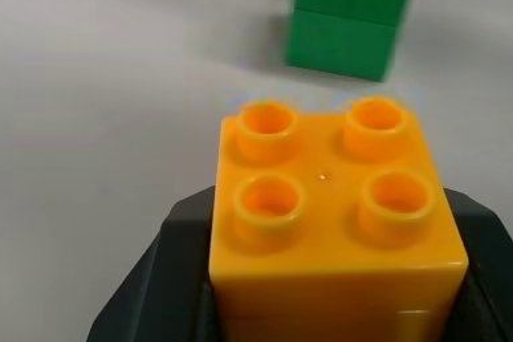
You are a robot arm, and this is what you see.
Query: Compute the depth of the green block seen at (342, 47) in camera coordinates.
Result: 5.9 inches
